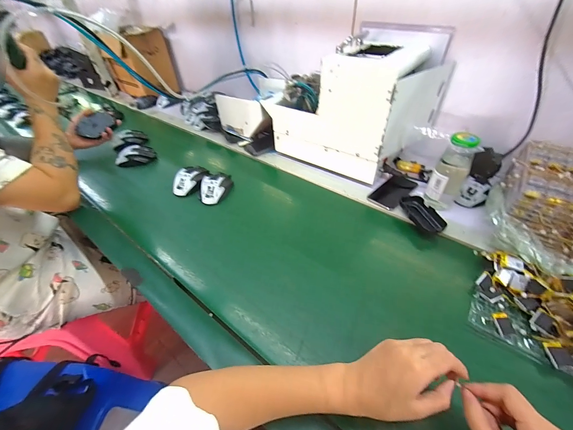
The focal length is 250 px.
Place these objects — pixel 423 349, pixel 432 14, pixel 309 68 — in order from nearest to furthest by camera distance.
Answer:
pixel 423 349
pixel 432 14
pixel 309 68

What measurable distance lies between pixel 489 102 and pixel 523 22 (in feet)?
0.492

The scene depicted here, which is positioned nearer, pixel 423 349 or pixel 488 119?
pixel 423 349

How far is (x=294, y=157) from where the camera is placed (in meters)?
0.756

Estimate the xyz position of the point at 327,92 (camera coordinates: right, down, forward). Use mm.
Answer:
(94, -283, 579)

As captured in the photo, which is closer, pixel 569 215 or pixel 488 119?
pixel 569 215

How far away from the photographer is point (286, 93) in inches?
26.87

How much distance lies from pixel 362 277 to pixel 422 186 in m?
0.329

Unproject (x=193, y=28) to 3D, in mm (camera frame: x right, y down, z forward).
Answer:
(-401, -806, 1083)

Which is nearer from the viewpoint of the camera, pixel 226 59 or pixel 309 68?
pixel 309 68

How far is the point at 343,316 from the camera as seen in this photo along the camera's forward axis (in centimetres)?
40.2

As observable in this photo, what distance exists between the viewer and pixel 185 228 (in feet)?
2.026

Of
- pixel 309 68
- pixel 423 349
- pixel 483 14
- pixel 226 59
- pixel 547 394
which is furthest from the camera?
pixel 226 59

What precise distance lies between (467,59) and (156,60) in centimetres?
133.6

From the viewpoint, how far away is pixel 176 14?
1.088m

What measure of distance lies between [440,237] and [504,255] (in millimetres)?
106

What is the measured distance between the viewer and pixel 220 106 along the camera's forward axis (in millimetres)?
856

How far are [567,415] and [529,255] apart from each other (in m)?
0.219

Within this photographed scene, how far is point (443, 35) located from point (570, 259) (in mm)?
517

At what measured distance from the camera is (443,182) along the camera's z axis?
53.8 centimetres

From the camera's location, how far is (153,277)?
18.56 inches

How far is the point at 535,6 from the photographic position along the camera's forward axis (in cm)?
45.7

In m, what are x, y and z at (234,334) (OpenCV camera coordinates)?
(-0.081, 0.188, 0.395)
